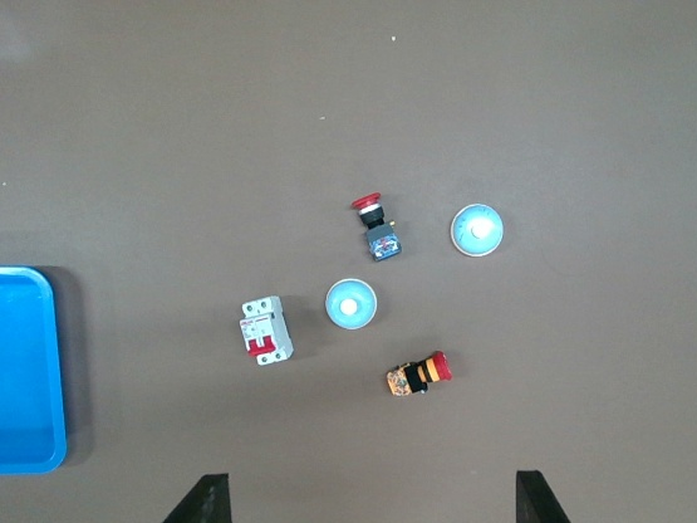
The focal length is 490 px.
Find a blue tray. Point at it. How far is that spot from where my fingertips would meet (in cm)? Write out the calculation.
Where the fingertips would meet: pixel (372, 480), depth ~ 16.4 cm
Blue tray: pixel (32, 402), depth ~ 62.8 cm
Ahead = object depth - fingertip depth = 62.8 - 16.4 = 46.4 cm
Right of the fingertips ~ -47.6 cm
Down from the fingertips ~ 7.0 cm
Straight-line distance = sqrt(ahead**2 + right**2 + down**2) = sqrt(46.4**2 + (-47.6)**2 + 7.0**2) = 66.8 cm
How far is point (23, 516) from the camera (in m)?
0.650
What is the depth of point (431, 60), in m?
0.588
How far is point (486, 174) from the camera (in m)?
0.604
